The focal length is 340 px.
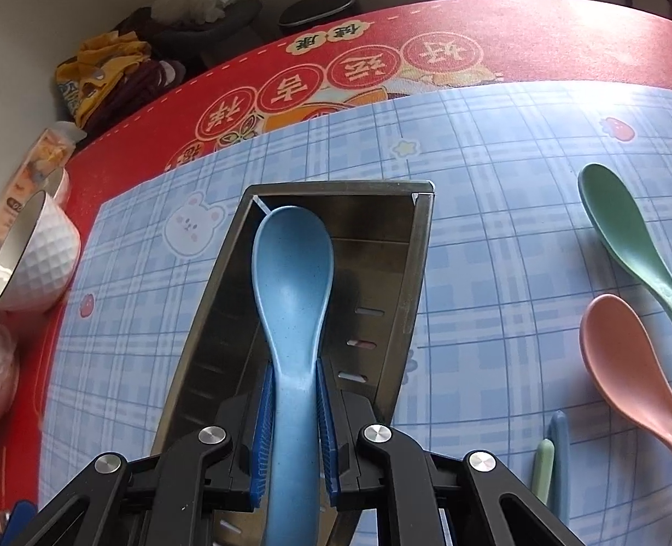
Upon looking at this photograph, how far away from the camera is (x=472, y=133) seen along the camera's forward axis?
7.47 inches

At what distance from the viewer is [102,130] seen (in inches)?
20.57

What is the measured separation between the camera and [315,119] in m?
0.244

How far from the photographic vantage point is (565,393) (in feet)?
0.375

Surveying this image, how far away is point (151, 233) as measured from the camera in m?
0.255

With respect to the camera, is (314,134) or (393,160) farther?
(314,134)

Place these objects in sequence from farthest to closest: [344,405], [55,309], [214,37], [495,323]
[214,37]
[55,309]
[495,323]
[344,405]

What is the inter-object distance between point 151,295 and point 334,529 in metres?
0.202

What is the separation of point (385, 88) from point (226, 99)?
182 mm

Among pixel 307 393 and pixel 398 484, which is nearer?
pixel 398 484

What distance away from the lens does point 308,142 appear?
23.3 centimetres

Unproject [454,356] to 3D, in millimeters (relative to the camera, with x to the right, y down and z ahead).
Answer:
(53, 36, 140)

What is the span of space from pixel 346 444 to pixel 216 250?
172mm

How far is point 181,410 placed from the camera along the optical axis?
0.129 meters

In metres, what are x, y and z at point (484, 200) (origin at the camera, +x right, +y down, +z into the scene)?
(0.080, -0.039, 0.167)

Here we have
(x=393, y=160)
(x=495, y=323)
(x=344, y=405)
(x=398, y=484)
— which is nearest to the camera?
(x=398, y=484)

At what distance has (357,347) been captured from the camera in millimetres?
155

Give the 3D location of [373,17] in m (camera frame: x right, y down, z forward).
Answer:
(0.054, -0.294, 0.307)

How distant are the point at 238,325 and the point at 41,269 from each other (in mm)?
250

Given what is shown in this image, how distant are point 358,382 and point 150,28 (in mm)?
963

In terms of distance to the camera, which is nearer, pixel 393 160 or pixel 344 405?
pixel 344 405

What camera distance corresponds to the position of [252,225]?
0.168m

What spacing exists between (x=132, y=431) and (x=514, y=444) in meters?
0.219
